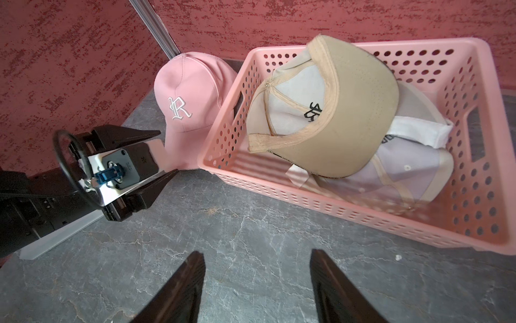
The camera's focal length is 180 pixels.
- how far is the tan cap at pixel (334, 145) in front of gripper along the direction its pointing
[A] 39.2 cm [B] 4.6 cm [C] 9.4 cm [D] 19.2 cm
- D
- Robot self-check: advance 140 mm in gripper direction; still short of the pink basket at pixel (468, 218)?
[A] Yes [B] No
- B
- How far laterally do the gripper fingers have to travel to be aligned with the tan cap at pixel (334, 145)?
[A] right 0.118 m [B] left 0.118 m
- A
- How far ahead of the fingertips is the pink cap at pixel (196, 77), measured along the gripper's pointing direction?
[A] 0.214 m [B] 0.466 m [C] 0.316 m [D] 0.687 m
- C
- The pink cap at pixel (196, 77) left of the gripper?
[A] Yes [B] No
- A
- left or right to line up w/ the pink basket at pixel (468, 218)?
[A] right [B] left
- A
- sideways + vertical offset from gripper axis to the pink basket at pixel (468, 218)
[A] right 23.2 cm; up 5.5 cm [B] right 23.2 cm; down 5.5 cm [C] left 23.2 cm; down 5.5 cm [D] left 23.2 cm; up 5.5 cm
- B
